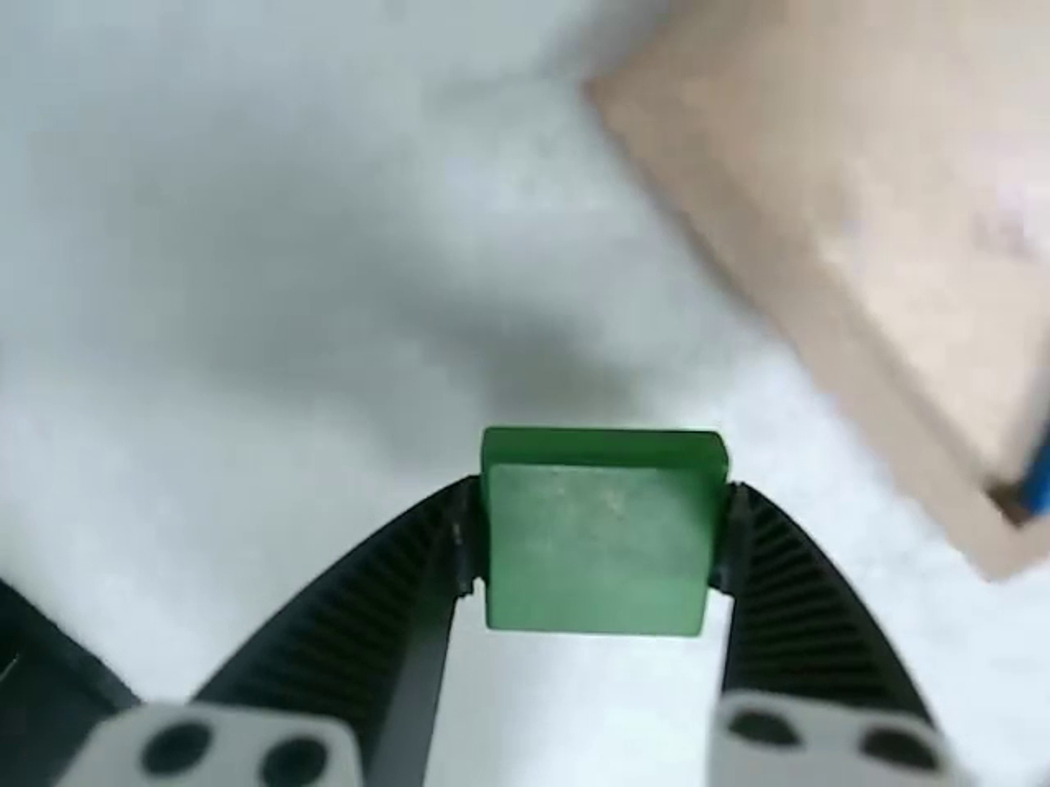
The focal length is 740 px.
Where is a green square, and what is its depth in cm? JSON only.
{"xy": [602, 528], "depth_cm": 11.7}
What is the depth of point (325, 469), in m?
0.143
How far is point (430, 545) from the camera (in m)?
0.105
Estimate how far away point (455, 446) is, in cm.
13.9
